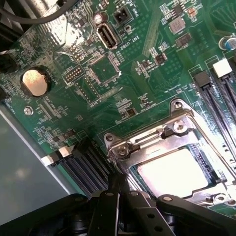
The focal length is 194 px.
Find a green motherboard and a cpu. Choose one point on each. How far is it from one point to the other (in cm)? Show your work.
Green motherboard: at (93, 74), depth ≈ 13.6 cm
Cpu: at (172, 172), depth ≈ 14.6 cm
Offset in the image plane ≈ 9.3 cm
Depth offset = 14.6 − 13.6 = 1.0 cm
Distance = √(offset in the image plane² + depth offset²) = √(9.3² + 1.0²) = 9.4 cm
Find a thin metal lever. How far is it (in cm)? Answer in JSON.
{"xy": [118, 165], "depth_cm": 15.9}
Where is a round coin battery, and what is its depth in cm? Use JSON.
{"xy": [35, 82], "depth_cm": 14.3}
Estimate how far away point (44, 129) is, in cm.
16.7
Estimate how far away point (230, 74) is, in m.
0.102
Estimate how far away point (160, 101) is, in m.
0.133
